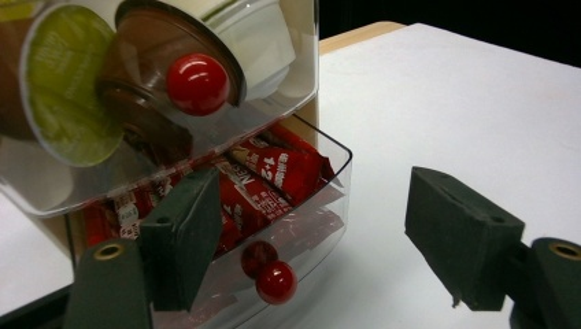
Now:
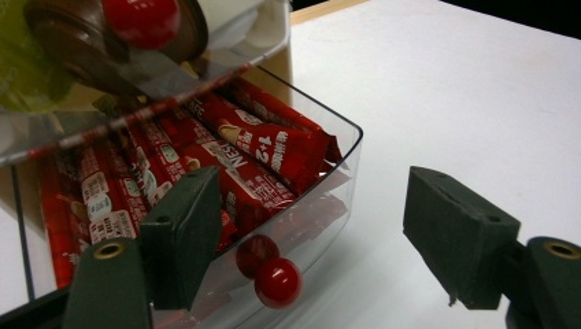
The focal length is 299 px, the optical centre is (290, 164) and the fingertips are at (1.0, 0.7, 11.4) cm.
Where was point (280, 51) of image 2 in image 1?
[309, 101]
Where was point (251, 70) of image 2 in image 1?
[283, 119]
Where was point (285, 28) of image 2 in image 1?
[315, 80]
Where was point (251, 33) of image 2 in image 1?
[283, 85]
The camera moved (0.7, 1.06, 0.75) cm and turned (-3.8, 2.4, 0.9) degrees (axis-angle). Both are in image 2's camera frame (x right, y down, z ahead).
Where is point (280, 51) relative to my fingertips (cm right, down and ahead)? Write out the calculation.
Same point in image 1: (309, 101)
Lens distortion: small
Without the rotation = (309, 101) rotated by (3.8, -2.4, -0.9) degrees = (295, 80)
Shift in y = 80 - 51 = 29 px
Pixels from centre = 80 - 164 = -84 px
Depth = (focal length * move down - pixels from centre * move ahead) / shift = (299 * 1.06 - (-84) * 0.75) / 29 = (316.94 - (-63)) / 29 = 379.94 / 29 = 13.1 cm
Right of the camera = (x - centre x) * depth / focal length = (280 - 290) * 13.1 / 299 = -0.4 cm
Down from the camera = (y - centre y) * depth / focal length = (51 - 164) * 13.1 / 299 = -5.0 cm
Offset = (right, down, depth) - fingertips = (-0.4, -5.0, 13.1) - (1.0, 0.7, 11.4) = (-1.4, -5.7, 1.7) cm
Between the fingers? no
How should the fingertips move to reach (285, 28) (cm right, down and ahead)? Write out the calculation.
Same point in image 1: (315, 80)
Lens distortion: small
Without the rotation = (315, 80) rotated by (3.8, -2.4, -0.9) degrees = (301, 58)
Shift in y = 58 - 28 = 30 px
Pixels from centre = 58 - 164 = -106 px
Depth = (focal length * move down - pixels from centre * move ahead) / shift = (299 * 1.06 - (-106) * 0.75) / 30 = (316.94 - (-79.5)) / 30 = 396.44 / 30 = 13.2 cm
Right of the camera = (x - centre x) * depth / focal length = (285 - 290) * 13.2 / 299 = -0.2 cm
Down from the camera = (y - centre y) * depth / focal length = (28 - 164) * 13.2 / 299 = -6.0 cm
Offset = (right, down, depth) - fingertips = (-0.2, -6.0, 13.2) - (1.0, 0.7, 11.4) = (-1.2, -6.7, 1.8) cm
Between the fingers? no
